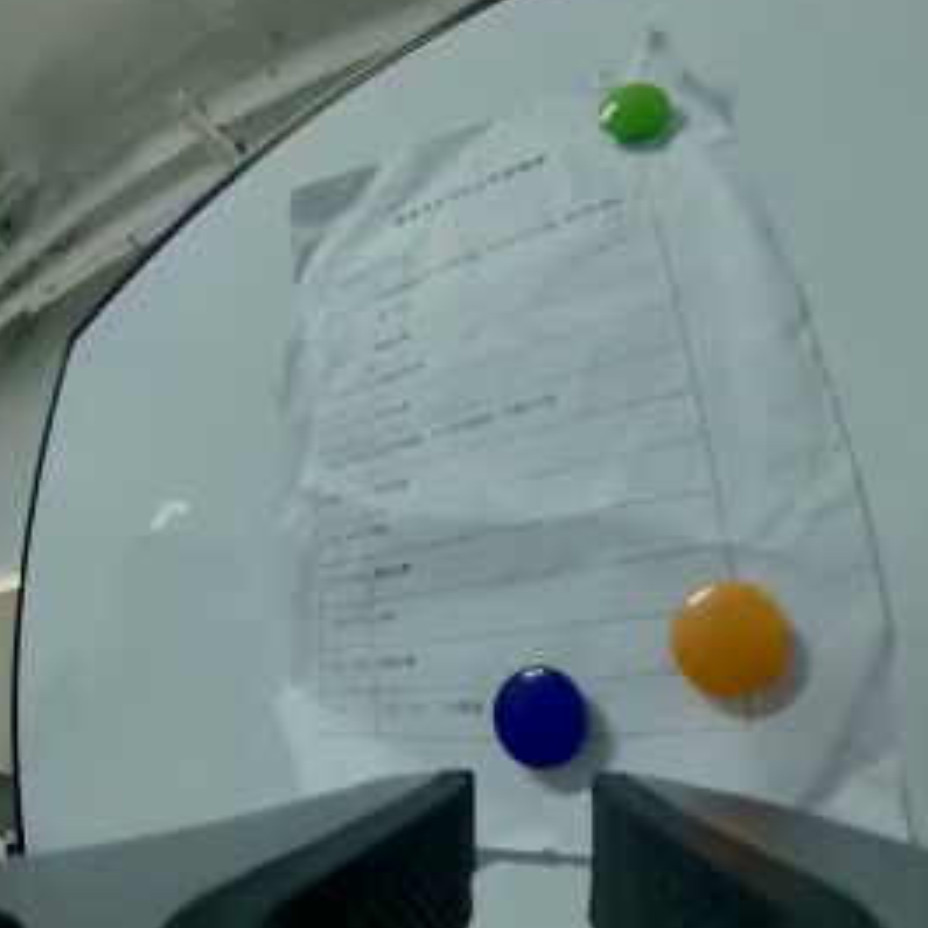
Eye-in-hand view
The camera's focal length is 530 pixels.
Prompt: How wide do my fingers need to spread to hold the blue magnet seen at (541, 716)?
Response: 27 mm

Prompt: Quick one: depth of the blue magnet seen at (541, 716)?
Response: 144 mm

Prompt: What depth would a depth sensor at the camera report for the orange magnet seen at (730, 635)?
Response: 127 mm

